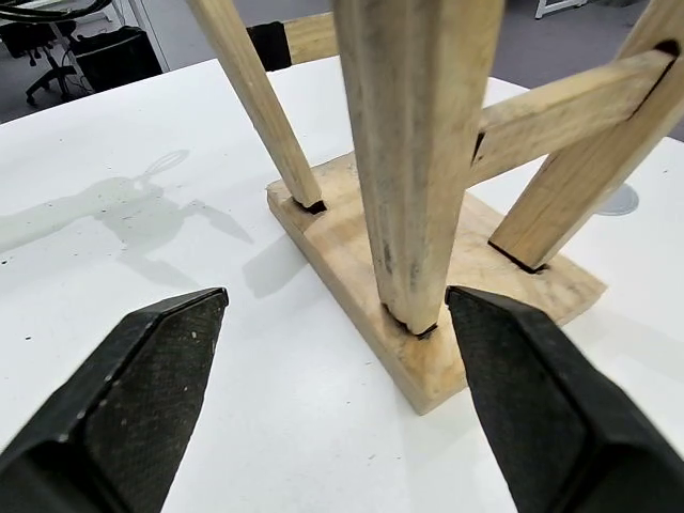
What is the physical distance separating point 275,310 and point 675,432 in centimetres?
24.4

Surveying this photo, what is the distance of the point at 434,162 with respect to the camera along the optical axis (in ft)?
0.294

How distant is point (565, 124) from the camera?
12.0 cm

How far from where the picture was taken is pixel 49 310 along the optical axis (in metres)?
0.262

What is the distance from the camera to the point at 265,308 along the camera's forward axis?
0.785ft

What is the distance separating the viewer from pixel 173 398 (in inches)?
2.82

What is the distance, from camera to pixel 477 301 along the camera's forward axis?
0.278ft

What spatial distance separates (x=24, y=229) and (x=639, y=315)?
547mm

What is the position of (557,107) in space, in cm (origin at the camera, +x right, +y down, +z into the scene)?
(7.5, -5.8, 11.1)

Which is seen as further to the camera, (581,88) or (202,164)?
(202,164)

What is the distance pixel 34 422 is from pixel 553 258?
0.260 metres

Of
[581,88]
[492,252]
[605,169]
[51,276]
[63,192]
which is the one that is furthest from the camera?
[63,192]

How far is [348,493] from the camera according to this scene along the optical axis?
16.1cm

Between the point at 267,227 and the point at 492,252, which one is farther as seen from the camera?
the point at 267,227

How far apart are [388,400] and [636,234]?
0.790 ft

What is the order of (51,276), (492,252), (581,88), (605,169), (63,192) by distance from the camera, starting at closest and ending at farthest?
(581,88) < (605,169) < (492,252) < (51,276) < (63,192)

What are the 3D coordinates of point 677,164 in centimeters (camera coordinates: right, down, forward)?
(32.2, -10.7, 30.3)

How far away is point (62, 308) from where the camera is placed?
0.861 ft

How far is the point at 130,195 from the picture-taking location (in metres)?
0.358

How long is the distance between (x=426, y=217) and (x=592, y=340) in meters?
0.176

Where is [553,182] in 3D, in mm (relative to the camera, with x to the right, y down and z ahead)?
(117, -52, 178)

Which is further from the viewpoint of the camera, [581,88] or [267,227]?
[267,227]

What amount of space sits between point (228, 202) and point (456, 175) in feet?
0.914
